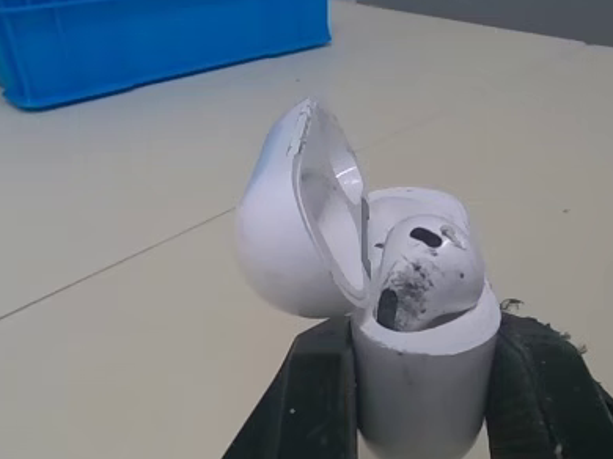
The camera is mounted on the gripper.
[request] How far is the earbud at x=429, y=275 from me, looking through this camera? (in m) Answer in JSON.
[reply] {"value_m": 0.076}
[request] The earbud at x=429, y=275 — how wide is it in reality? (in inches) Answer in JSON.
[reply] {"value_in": 0.5}
